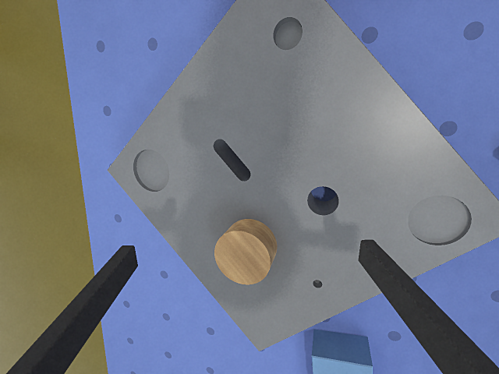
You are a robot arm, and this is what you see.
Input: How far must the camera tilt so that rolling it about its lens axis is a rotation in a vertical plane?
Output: about 67 deg
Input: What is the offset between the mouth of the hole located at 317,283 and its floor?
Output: about 0.6 centimetres
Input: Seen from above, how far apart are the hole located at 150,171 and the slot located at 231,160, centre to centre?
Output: about 7.5 centimetres
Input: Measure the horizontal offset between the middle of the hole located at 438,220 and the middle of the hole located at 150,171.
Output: about 21.2 centimetres
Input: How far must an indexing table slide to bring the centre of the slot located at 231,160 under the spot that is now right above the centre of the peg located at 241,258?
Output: about 6.8 centimetres
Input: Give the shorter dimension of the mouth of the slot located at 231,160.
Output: about 1.1 centimetres
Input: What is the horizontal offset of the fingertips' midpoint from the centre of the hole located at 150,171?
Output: about 11.2 centimetres
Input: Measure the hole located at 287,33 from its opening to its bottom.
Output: about 0.7 centimetres
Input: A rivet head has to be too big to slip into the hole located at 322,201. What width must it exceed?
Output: about 2.1 centimetres
